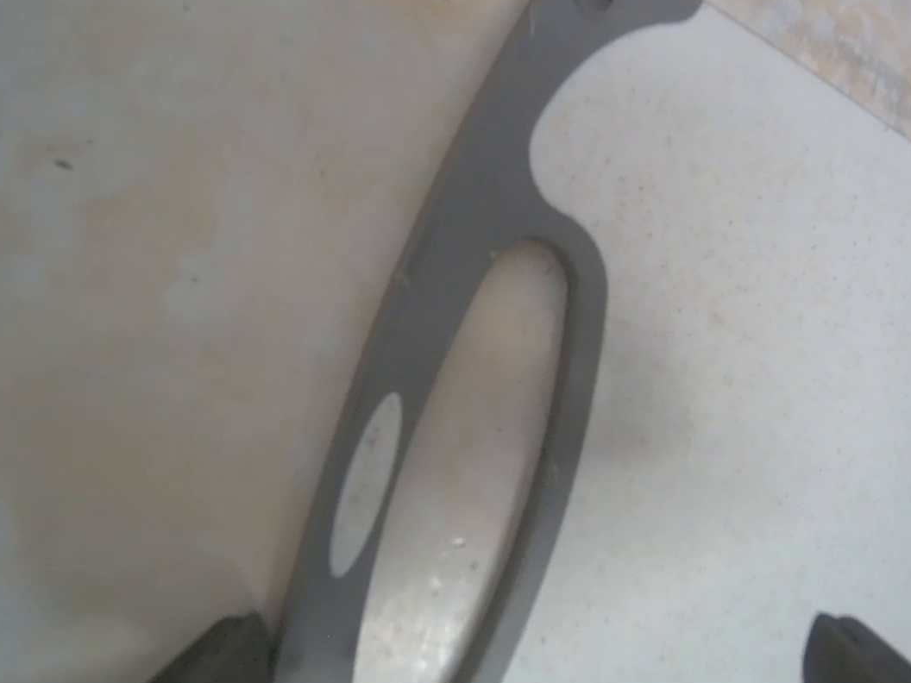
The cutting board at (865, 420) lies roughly 10.3 centimetres from the fingertips.
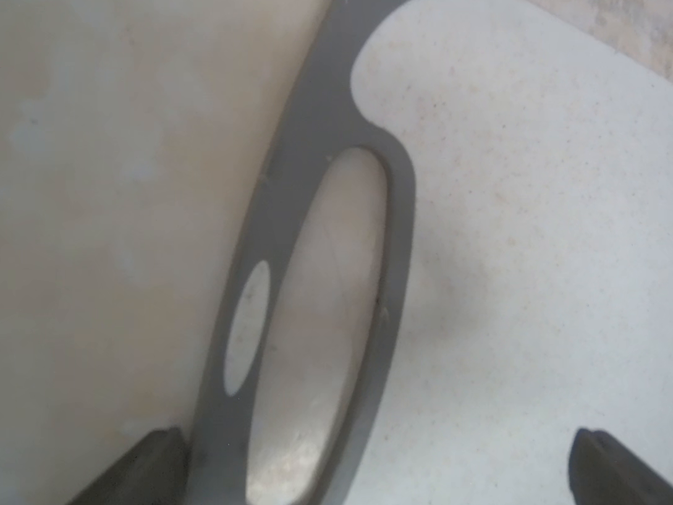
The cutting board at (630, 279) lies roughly 10.8 centimetres from the fingertips.
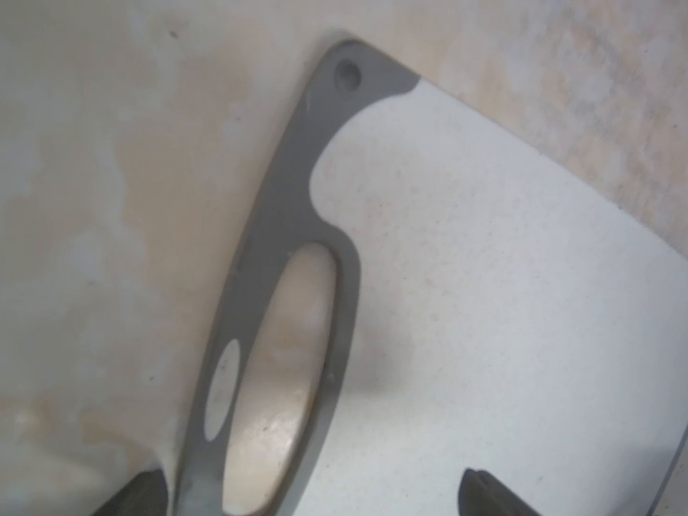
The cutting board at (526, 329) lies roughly 11.0 centimetres from the fingertips.
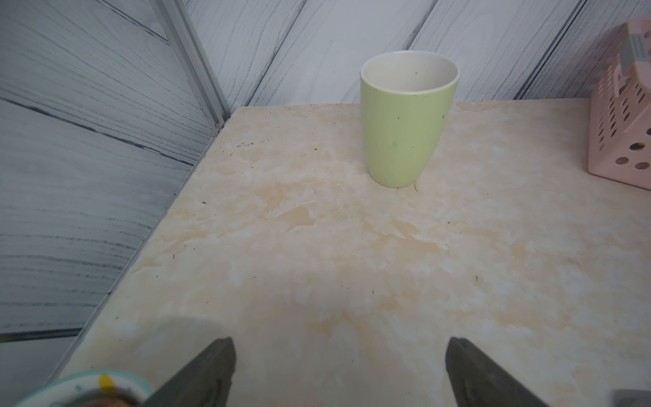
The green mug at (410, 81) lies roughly 21.8 centimetres from the fingertips.
